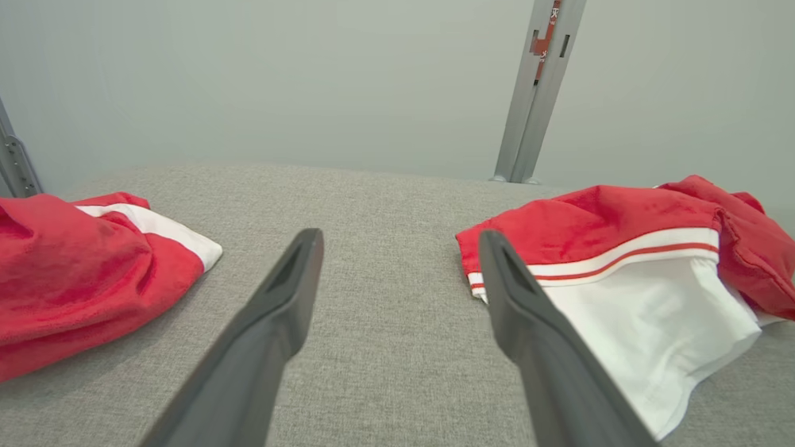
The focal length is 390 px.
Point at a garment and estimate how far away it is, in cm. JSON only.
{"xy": [37, 276], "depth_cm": 17.6}
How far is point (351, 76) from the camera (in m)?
0.671
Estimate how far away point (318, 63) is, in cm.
66.2
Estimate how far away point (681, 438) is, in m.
0.194
